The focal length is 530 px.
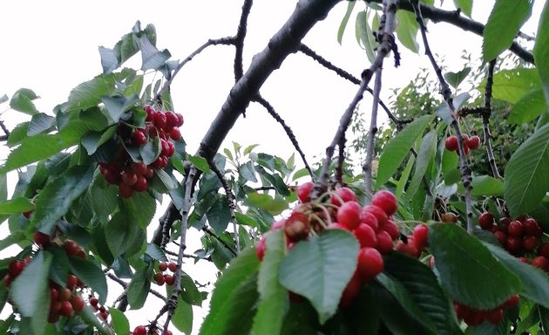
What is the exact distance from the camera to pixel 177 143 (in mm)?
1444

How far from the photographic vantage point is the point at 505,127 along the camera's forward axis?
12.5 feet

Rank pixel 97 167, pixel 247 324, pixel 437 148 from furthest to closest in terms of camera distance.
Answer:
pixel 97 167, pixel 437 148, pixel 247 324

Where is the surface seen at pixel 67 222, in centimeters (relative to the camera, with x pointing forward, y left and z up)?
(122, 48, -13)

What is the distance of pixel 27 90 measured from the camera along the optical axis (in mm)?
1499

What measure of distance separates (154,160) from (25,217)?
1.14ft

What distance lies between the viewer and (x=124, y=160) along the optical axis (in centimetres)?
116

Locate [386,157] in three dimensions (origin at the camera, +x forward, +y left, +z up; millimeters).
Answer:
(801, -170, 15)

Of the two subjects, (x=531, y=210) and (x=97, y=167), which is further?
(x=97, y=167)

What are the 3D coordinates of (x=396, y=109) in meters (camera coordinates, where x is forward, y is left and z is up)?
(5.05, -1.17, 0.55)

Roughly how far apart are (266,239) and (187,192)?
0.98 m

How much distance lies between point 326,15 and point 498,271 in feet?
3.72

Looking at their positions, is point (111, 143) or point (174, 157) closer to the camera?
point (111, 143)

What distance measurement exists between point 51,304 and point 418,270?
89 centimetres

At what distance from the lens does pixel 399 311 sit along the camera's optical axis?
17.3 inches

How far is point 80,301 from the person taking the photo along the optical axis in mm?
1184

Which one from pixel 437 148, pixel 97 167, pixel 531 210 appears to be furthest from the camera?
pixel 97 167

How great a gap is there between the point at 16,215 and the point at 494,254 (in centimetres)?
110

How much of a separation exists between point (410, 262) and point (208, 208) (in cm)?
140

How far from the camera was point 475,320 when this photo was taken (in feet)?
1.94

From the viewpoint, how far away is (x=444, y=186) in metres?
0.99

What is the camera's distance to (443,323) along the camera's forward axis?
440 mm

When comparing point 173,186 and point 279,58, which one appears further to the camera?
point 279,58
